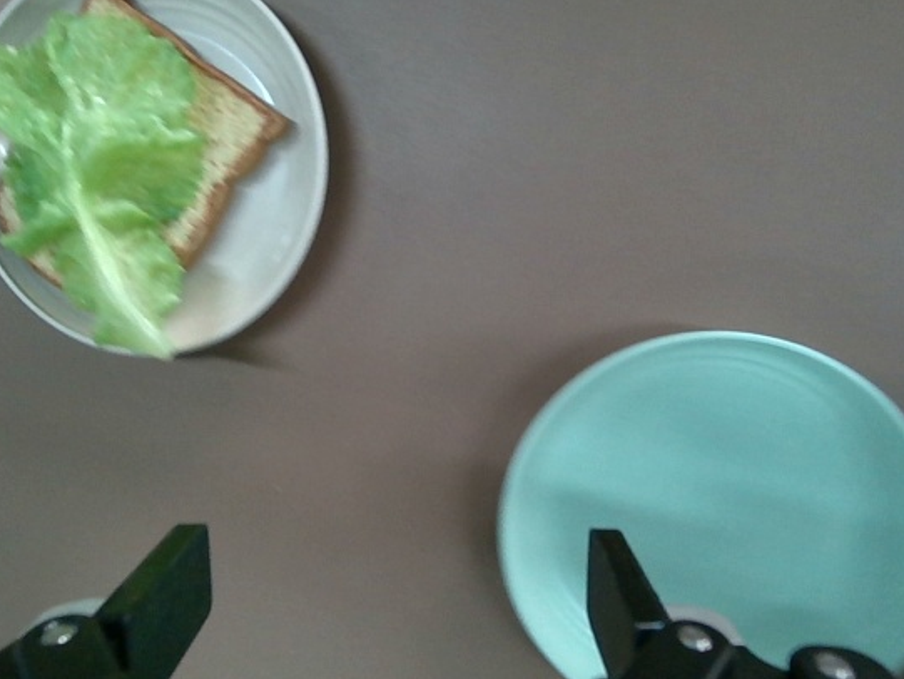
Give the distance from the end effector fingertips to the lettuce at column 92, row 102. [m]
approx. 0.258 m
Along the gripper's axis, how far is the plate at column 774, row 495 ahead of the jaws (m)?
approx. 0.142 m
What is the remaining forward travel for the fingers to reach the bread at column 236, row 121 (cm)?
approx. 16.8 cm
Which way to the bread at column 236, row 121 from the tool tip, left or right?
left
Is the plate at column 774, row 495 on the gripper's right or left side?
right
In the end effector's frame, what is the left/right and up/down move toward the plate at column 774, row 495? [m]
right by 0.171 m, then down by 0.049 m
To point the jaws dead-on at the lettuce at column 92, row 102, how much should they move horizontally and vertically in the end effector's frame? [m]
left by 0.153 m, then up by 0.139 m
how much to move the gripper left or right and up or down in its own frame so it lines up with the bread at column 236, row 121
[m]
left by 0.090 m, then up by 0.132 m
